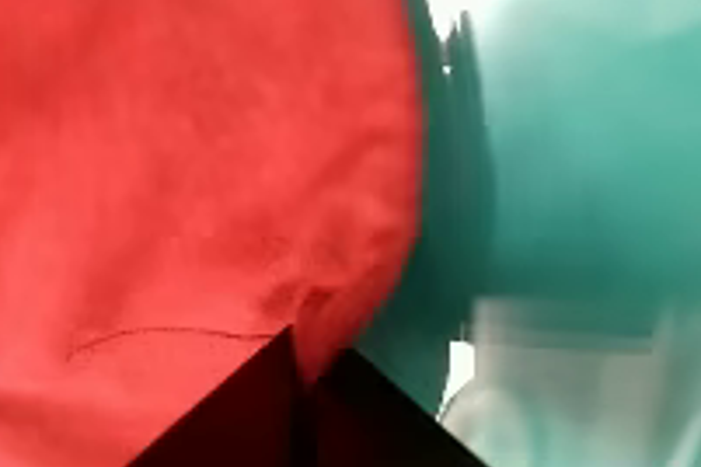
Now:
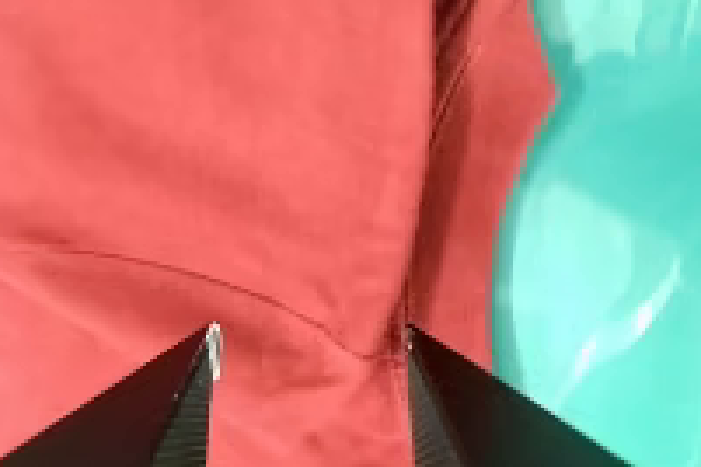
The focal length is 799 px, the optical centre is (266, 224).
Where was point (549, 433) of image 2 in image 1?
on the gripper
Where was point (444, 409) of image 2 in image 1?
on the gripper
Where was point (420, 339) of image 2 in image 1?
on the gripper
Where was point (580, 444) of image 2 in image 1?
on the gripper
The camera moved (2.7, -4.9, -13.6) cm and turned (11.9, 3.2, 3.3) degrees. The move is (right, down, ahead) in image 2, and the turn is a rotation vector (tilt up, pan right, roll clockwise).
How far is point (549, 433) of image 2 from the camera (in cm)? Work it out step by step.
In image 1: it moves with the camera, so can't triangulate
Depth ≈ 11.4 cm
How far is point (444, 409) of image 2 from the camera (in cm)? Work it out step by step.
In image 1: it moves with the camera, so can't triangulate
Depth ≈ 13.0 cm
